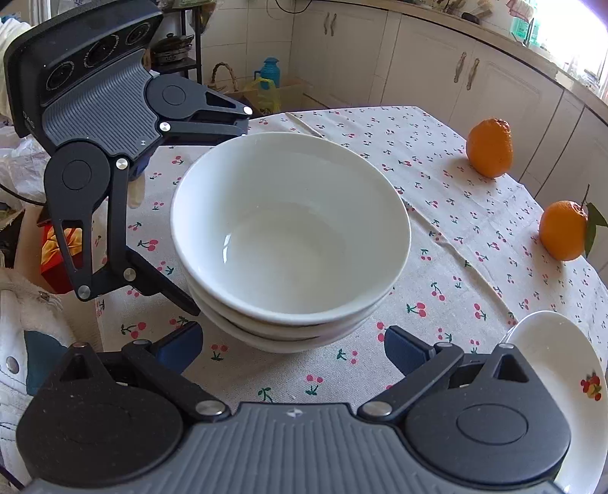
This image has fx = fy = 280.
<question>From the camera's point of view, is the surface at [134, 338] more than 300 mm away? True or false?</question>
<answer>false</answer>
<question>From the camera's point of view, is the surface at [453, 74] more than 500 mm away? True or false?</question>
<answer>true</answer>
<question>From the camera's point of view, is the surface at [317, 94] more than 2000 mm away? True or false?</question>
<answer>false</answer>
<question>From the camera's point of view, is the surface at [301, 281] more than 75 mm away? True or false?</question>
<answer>true</answer>
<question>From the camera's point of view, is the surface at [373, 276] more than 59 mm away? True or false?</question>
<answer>true</answer>
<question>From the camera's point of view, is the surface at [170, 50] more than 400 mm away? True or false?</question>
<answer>true</answer>
